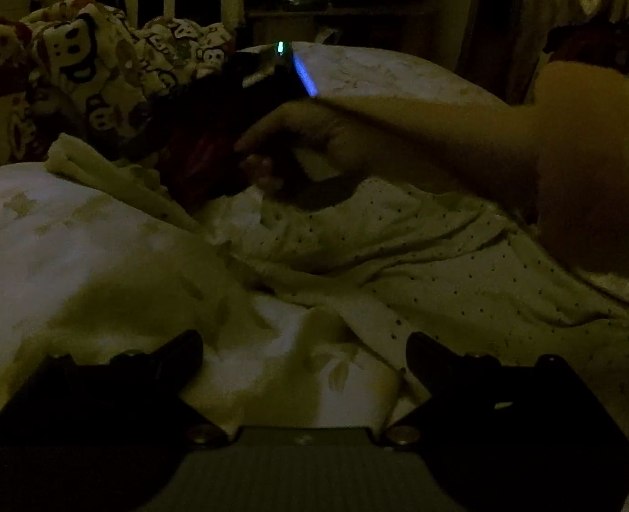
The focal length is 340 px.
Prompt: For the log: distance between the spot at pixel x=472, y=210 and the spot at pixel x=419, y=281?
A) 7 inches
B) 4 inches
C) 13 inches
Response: A

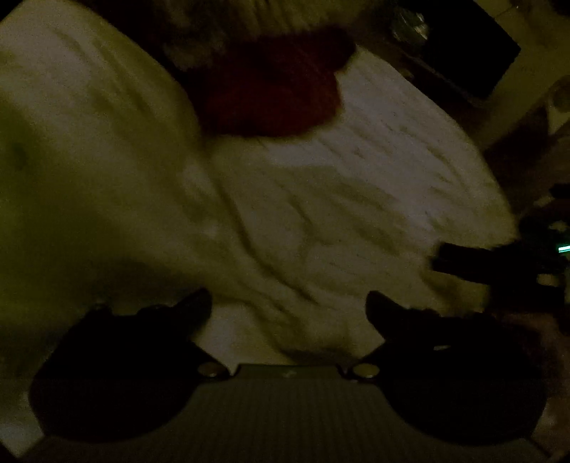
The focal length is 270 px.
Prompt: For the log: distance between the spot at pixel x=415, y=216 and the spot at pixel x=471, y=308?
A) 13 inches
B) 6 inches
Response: B

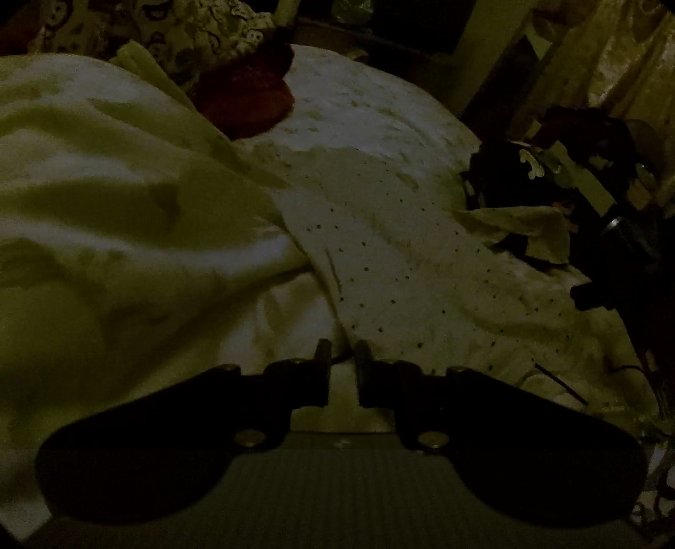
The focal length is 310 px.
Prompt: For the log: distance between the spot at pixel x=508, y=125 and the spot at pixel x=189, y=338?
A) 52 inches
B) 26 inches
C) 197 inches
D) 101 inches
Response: D

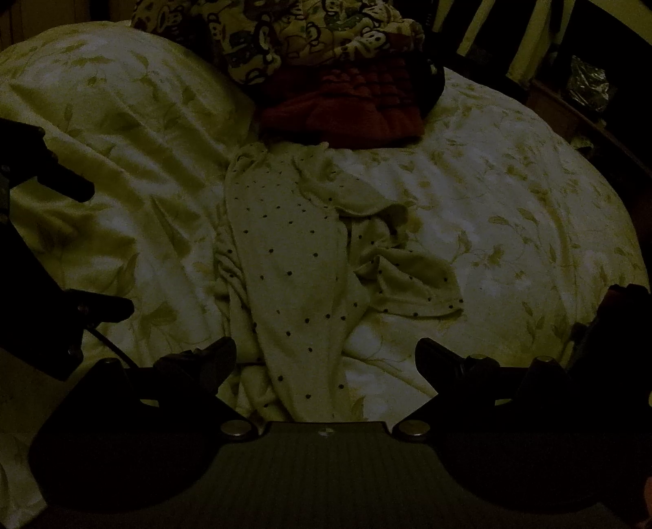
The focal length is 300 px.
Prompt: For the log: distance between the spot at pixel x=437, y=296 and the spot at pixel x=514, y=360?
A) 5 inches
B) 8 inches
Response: A

